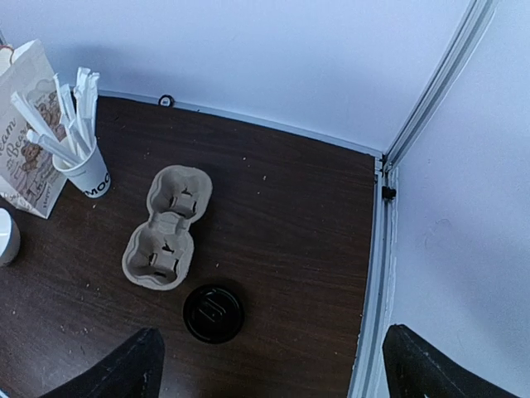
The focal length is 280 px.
Question: How far do the arm's fingertips sit from the round glossy black plastic lid near <214, 315>?
Answer: About 0.328 m.

